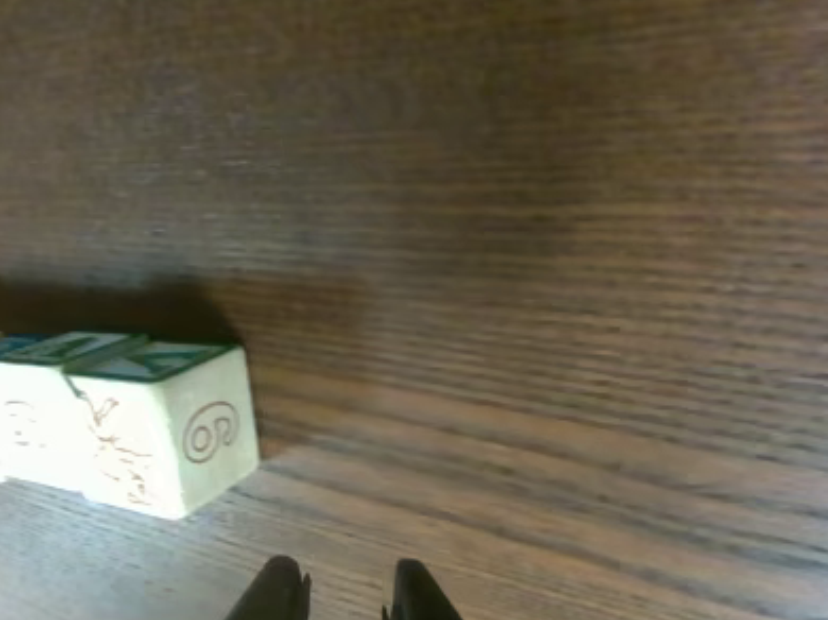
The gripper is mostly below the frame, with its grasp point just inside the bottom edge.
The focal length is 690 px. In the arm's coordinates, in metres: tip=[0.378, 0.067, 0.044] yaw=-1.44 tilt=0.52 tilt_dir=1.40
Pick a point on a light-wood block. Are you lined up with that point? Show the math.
Light-wood block: pixel (162, 398)
Going straight down, the gripper lands at: (466, 454)
Error right in the picture ≈ -0.054 m
Error up in the picture ≈ 0.010 m
Picture right, in the arm's axes = (cos(yaw), sin(yaw)) = (cos(-1.44), sin(-1.44)) = (0.130, -0.991)
Picture up, in the arm's axes = (-sin(yaw), cos(yaw)) = (0.991, 0.130)
Move = error right · picture right + error up · picture up = -0.054 · (0.130, -0.991) + 0.010 · (0.991, 0.130) = (0.003, 0.055) m
Goal = tip + move = (0.378, 0.067) + (0.003, 0.055) = (0.381, 0.122) m
Length of the move = √(0.003² + 0.055²) = 0.055 m
Lined up (within 0.02 m)? 0.055 ≥ 0.02, so no
